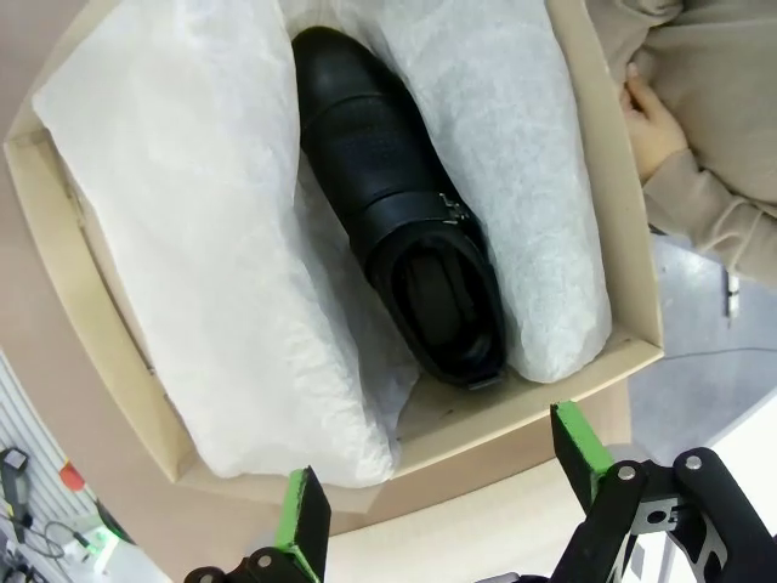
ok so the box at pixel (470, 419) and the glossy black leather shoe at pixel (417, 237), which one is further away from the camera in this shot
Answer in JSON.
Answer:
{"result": "box"}
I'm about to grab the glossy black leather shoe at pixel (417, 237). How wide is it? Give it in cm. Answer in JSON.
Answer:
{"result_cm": 6.7}
